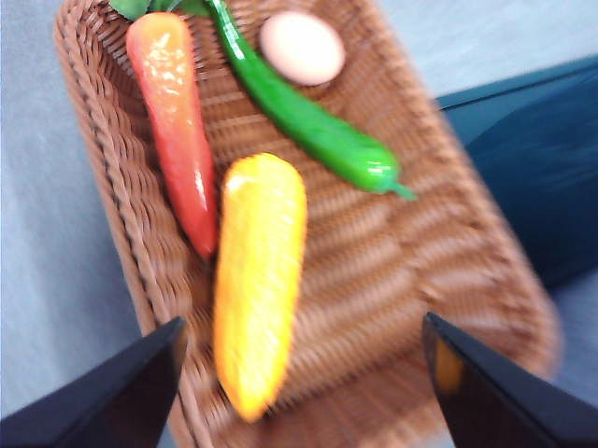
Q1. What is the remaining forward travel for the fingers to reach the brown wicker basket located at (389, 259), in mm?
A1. 152 mm

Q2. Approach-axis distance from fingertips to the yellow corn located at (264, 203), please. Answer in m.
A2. 0.12 m

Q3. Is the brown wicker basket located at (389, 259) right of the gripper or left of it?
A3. right

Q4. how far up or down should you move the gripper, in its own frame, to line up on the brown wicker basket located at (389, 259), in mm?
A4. 50 mm down

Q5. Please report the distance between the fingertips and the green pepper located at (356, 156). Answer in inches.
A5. 6 in

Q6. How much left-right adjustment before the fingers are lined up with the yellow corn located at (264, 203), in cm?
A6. 2 cm left

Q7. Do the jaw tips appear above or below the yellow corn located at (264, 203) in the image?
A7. below

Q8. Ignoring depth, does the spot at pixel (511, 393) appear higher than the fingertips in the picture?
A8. no

